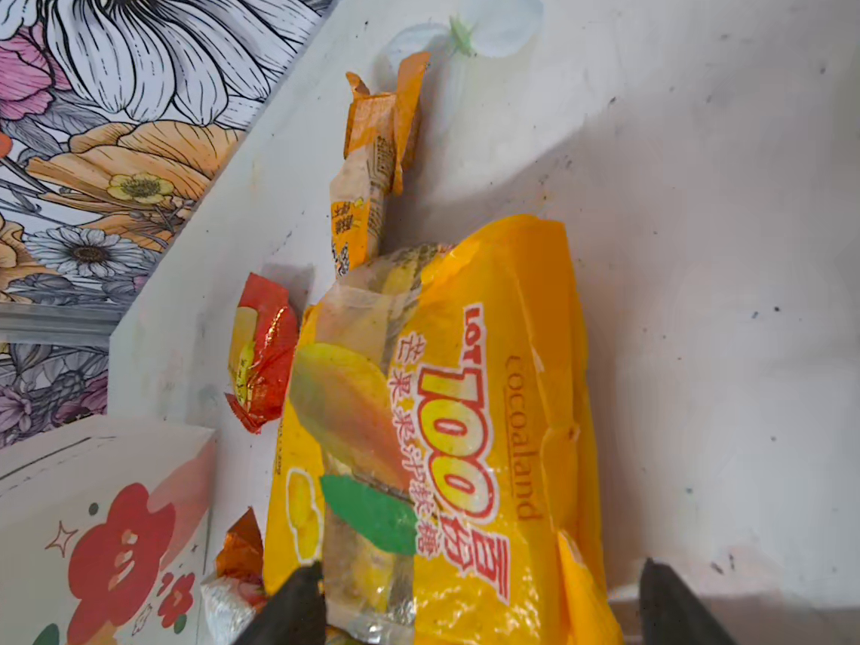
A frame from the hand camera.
(1) If this image is rotated 90 degrees counterclockwise, would the small red packet at (265,359) end up below or above the gripper?
1: below 2: above
Solution: 1
(2) A robot ignoring depth compares the image sizes of the small red packet at (265,359) and the yellow mango packet at (436,438). Would it overestimate or underestimate the true size of the small red packet at (265,359) relative to the yellow mango packet at (436,438)?
1: overestimate 2: underestimate
Solution: 2
(3) If the two objects were slid sideways until they lined up along the camera's line of sight, which would block the other from view, the small red packet at (265,359) or the yellow mango packet at (436,438)?
1: the small red packet 2: the yellow mango packet
Solution: 2
(4) Swiping the small red packet at (265,359) away from the gripper: left or right, from the camera's view?
1: left 2: right
Solution: 1
